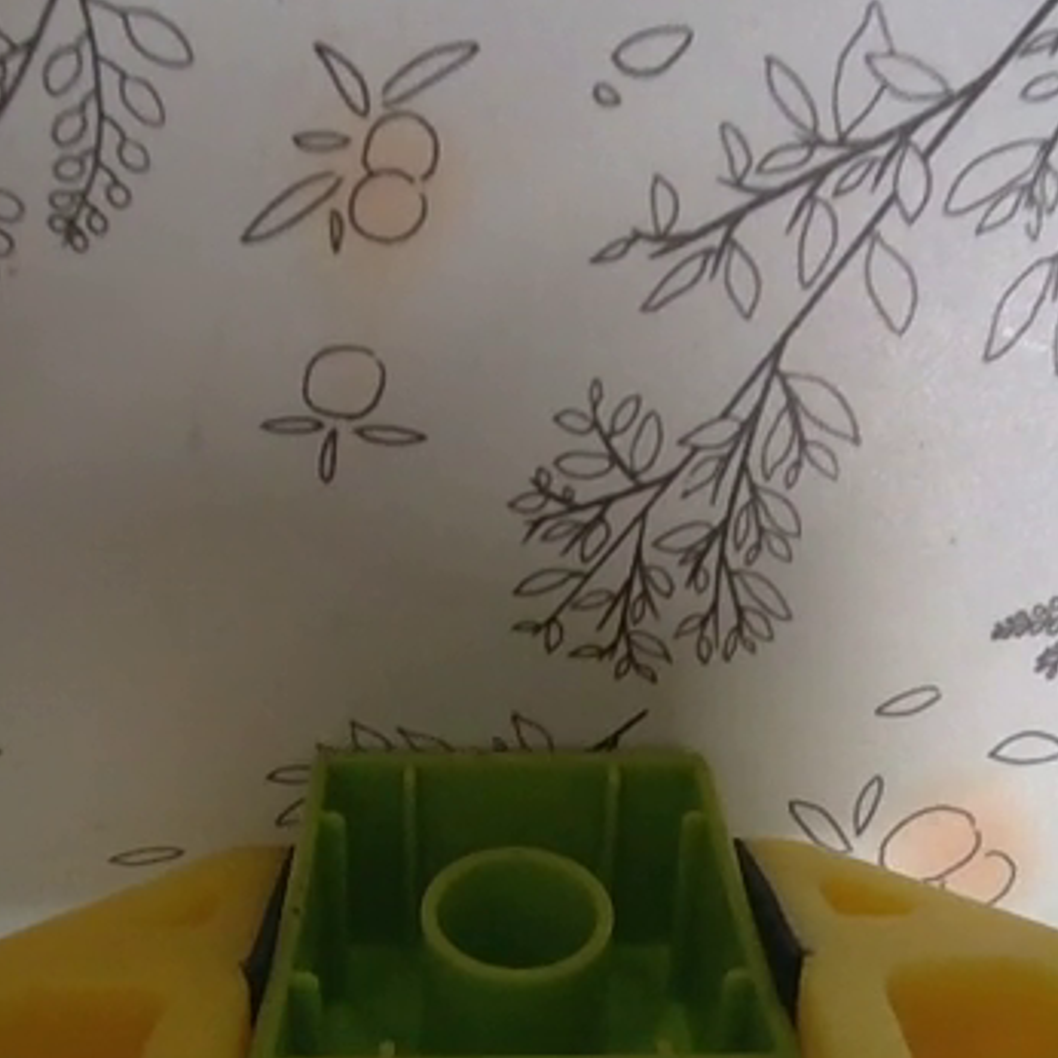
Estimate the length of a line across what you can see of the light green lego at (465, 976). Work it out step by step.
True size ≈ 3.2 cm
Opposite edges: (267, 976), (772, 976)
Size in the image = 772 − 267 = 505 px
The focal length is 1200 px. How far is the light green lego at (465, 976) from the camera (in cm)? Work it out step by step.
Depth = focal length × true size / size in the image = 1200 × 3.2 / 505 = 7.6 cm
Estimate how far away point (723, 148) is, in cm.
8.1
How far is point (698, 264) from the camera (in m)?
0.084
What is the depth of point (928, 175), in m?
0.083
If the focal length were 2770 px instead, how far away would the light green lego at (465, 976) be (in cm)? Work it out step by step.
Depth = focal length × true size / size in the image = 2770 × 3.2 / 505 = 17.6 cm
